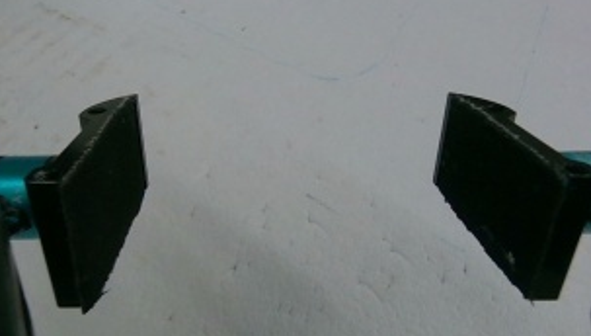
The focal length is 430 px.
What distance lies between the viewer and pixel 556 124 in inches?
8.60

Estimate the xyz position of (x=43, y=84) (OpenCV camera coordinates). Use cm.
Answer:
(-12.2, -4.0, 19.4)

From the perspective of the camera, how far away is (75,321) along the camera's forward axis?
0.138 metres

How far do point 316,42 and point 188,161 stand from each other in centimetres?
10.4

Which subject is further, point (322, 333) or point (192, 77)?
point (192, 77)

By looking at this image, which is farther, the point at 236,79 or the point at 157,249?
the point at 236,79

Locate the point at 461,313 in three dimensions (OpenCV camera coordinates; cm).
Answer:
(5.8, 5.1, 15.8)

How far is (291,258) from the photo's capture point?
161 millimetres

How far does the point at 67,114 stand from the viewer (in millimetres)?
185

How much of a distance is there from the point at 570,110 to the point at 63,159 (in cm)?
23.7

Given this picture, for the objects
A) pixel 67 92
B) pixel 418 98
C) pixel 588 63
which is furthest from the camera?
pixel 588 63

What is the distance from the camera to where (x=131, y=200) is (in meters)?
0.099

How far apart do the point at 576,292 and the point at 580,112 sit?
10.1 centimetres

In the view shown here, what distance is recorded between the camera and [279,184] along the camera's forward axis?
0.586 ft

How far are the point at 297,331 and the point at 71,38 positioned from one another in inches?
7.35

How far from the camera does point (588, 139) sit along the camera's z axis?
214 mm

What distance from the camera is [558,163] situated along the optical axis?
8.0 centimetres

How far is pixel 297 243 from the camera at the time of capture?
0.165 m

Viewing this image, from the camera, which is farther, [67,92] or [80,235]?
[67,92]

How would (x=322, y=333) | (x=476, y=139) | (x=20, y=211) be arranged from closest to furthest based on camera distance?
(x=20, y=211)
(x=476, y=139)
(x=322, y=333)

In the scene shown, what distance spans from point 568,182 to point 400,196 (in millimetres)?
106

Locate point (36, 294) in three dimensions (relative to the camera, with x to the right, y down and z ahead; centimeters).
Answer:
(-9.0, 4.4, 14.1)

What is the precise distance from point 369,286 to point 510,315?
50 millimetres
